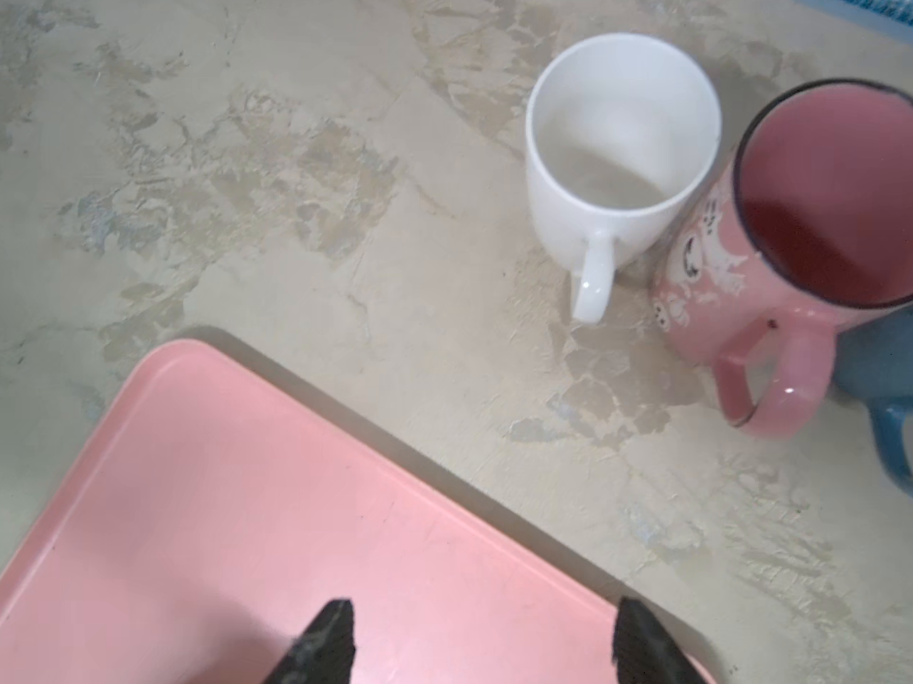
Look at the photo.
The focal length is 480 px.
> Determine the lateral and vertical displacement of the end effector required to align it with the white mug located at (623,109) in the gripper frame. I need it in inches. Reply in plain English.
Centering the claw on the white mug located at (623,109) means moving it 2.9 inches to the right and 3.4 inches up.
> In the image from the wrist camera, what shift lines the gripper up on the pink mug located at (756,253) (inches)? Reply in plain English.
The planar move that aligns the end effector with the pink mug located at (756,253) is 4.0 inches to the right and 1.7 inches up.
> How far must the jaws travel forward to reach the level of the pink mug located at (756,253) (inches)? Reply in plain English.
For the fingertips to be even with the pink mug located at (756,253), the arm must advance 4.3 inches.
